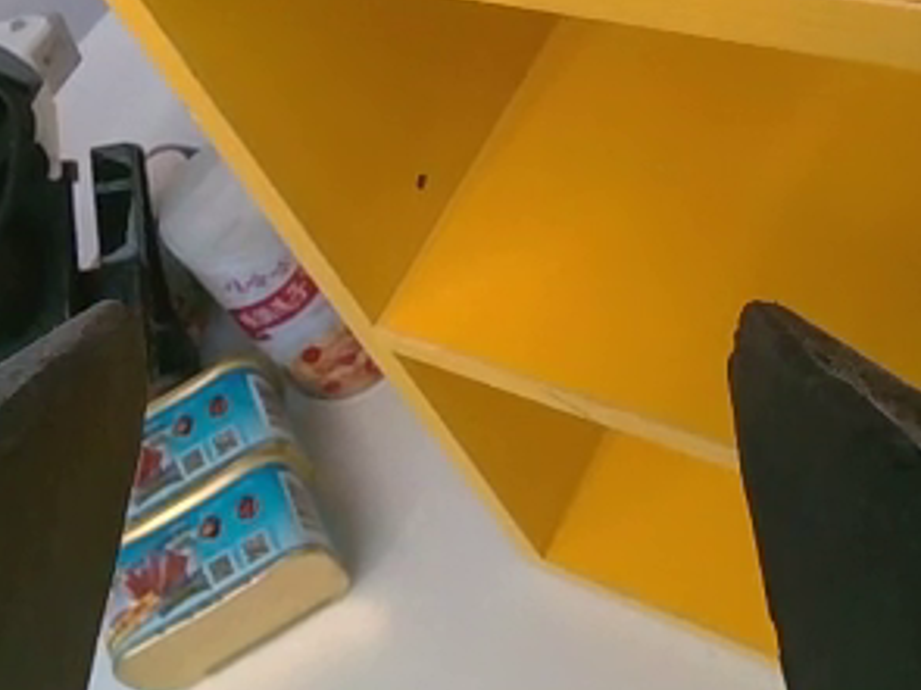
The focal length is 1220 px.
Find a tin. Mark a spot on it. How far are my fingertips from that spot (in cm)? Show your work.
Where the fingertips would meet: pixel (434, 325), depth ≈ 14.9 cm
Tin: pixel (229, 560), depth ≈ 46.9 cm
Ahead = object depth - fingertip depth = 46.9 - 14.9 = 32.0 cm
Right of the fingertips ≈ -8.3 cm
Down from the fingertips ≈ 12.7 cm
Distance = sqrt(ahead^2 + right^2 + down^2) = sqrt(32.0^2 + (-8.3)^2 + 12.7^2) = 35.4 cm
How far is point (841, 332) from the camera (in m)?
0.296
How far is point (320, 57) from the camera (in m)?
0.297
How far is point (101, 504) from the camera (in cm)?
12.8
